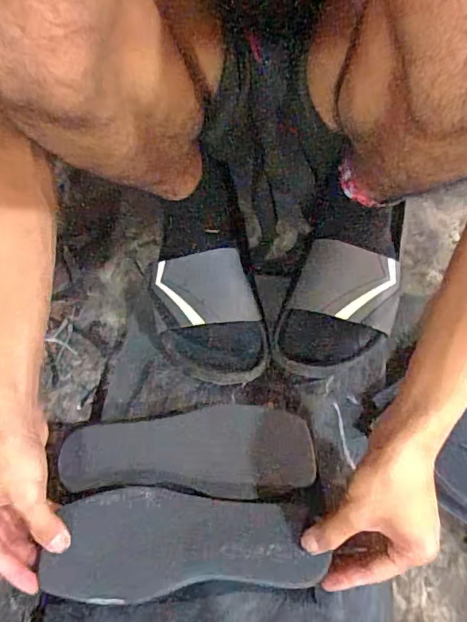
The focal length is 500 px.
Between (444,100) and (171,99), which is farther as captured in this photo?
(171,99)

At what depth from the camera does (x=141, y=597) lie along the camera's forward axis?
15.69 inches

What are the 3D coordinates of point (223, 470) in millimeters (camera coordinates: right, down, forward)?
(-9, 148, 462)

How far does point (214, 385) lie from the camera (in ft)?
1.671

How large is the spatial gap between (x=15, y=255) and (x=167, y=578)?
292 millimetres

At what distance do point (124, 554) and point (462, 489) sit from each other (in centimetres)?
29.4

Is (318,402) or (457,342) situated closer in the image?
(457,342)

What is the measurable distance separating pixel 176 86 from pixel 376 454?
286 millimetres

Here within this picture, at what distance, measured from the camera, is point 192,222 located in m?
0.613

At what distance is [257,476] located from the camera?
45.8cm

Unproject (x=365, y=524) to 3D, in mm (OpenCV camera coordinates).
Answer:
(98, 159, 370)

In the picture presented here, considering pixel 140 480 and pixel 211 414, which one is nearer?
pixel 140 480

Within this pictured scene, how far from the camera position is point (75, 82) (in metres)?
0.216

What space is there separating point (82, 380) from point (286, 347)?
0.737 ft

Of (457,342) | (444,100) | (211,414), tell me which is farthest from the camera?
(211,414)

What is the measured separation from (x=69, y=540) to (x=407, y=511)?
0.891 ft

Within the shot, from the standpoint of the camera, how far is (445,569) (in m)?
0.438

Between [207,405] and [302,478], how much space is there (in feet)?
0.382

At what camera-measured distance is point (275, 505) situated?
0.437 meters

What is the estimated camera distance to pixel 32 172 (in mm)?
413

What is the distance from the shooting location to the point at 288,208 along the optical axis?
546mm

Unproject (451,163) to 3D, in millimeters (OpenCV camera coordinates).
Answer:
(115, -78, 264)

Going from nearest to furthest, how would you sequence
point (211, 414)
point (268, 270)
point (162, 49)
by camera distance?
point (162, 49)
point (211, 414)
point (268, 270)
